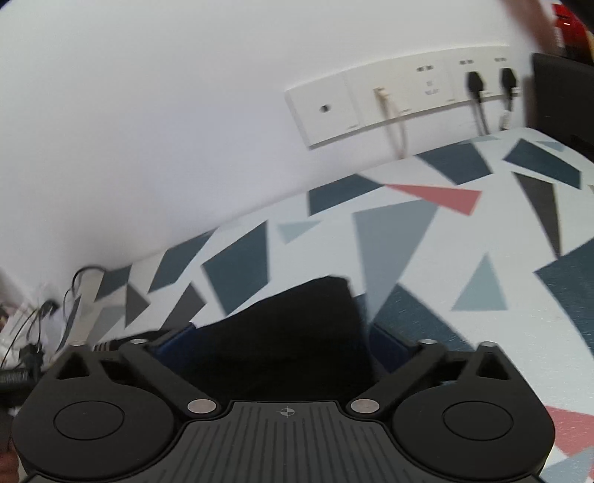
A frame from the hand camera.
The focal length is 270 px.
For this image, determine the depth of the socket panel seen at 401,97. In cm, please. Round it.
33 centimeters
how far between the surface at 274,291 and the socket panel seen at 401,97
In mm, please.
329 millimeters
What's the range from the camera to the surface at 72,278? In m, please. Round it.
0.53 meters
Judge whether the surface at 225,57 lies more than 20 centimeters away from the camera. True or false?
True
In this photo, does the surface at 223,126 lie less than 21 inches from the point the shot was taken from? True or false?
True
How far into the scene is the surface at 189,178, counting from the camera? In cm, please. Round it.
41 centimeters
